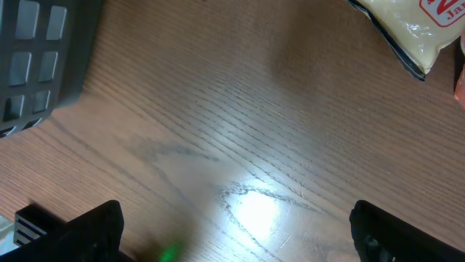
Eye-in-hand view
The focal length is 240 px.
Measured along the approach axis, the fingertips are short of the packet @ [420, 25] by 0.074 metres.
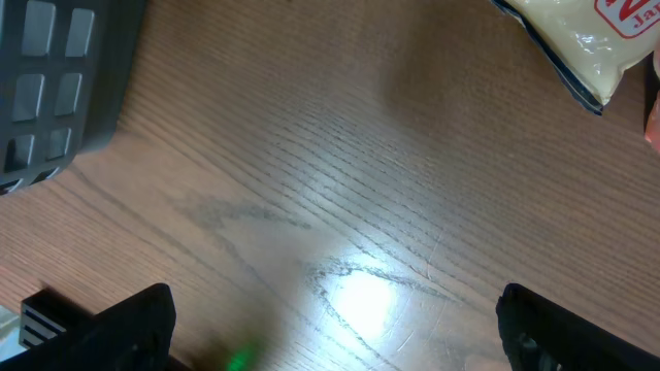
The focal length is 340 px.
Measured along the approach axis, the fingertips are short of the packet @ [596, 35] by 0.074 metres.
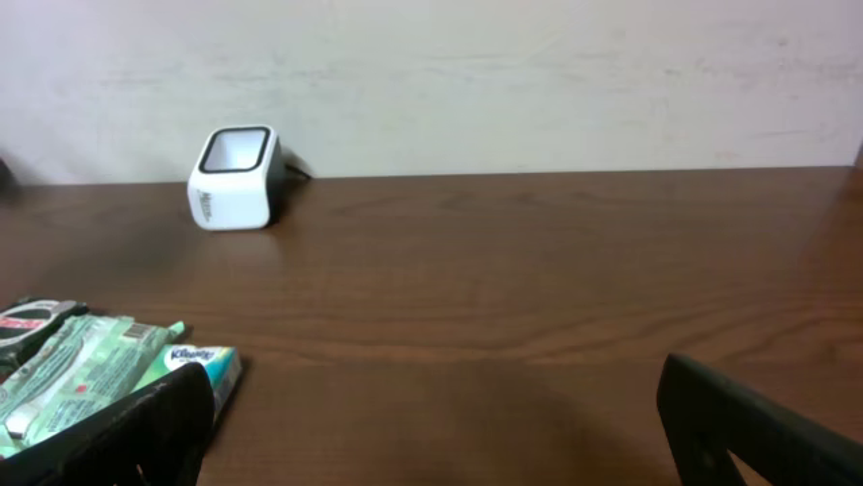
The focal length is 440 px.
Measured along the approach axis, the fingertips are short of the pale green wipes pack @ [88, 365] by 0.152 metres.
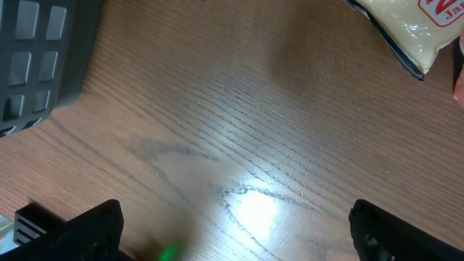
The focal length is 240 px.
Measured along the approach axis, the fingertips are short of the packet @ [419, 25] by 0.074 metres.
